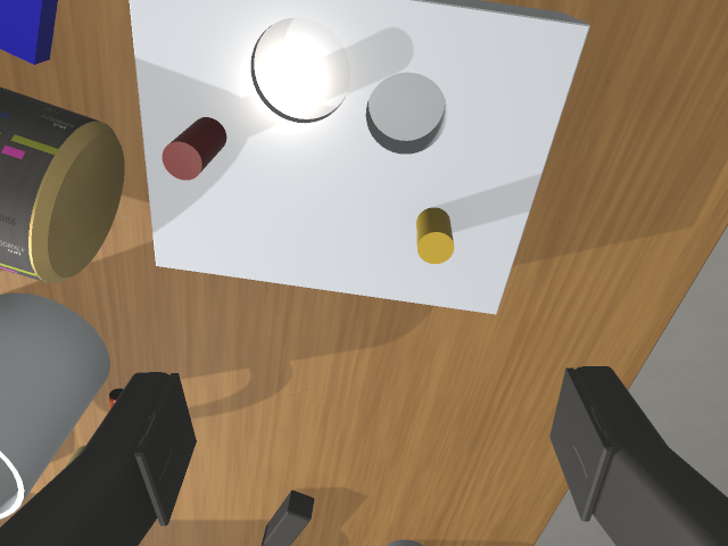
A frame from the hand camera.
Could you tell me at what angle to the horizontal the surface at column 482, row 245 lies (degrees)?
0
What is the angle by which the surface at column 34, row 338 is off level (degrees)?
90
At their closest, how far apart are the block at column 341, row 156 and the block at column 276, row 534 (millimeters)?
206
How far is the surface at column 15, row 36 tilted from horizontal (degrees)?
0
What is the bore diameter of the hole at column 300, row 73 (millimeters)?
37
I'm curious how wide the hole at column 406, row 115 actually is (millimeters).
31
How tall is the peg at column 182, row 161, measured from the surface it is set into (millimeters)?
30
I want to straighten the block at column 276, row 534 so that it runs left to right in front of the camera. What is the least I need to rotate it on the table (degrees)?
63
